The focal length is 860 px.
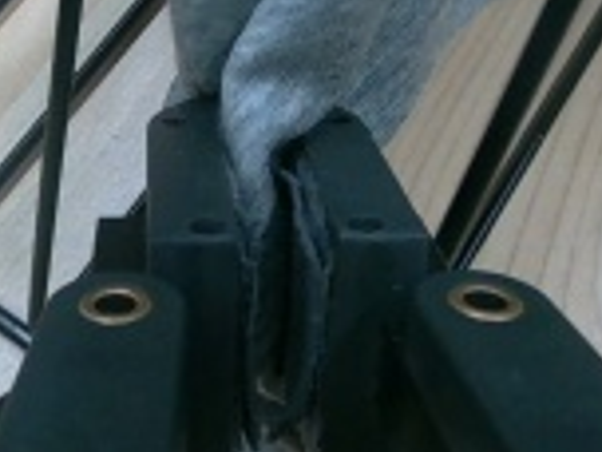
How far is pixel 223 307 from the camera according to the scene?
0.085 metres

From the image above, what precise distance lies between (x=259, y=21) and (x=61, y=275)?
95 millimetres

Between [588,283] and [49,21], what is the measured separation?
0.135m

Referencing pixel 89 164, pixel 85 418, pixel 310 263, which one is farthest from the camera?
pixel 89 164

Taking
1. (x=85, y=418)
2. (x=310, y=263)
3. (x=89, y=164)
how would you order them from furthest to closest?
(x=89, y=164) → (x=310, y=263) → (x=85, y=418)

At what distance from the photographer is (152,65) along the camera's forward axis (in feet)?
0.658

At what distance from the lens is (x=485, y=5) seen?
0.207 meters

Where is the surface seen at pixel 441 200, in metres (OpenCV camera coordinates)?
(0.029, -0.006, 0.188)

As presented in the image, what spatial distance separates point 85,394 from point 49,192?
0.278 feet

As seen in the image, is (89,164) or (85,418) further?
(89,164)

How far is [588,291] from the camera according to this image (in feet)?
0.596

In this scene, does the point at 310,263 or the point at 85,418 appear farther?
the point at 310,263

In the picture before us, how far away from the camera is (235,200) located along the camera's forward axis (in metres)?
0.096

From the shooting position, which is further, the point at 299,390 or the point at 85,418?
the point at 299,390

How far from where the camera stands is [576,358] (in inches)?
2.83

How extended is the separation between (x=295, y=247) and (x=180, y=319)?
0.094 ft

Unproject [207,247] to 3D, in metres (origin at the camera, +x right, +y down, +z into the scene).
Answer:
(-0.009, 0.002, 0.084)

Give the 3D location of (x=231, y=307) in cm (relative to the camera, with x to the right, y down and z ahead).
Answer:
(-0.7, 0.8, 8.6)

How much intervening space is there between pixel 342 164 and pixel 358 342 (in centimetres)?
2.2

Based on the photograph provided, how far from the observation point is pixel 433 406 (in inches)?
2.91

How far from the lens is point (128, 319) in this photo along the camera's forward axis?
0.072m

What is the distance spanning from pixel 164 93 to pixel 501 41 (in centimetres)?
7.8

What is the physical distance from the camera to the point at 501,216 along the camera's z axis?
18.7 centimetres
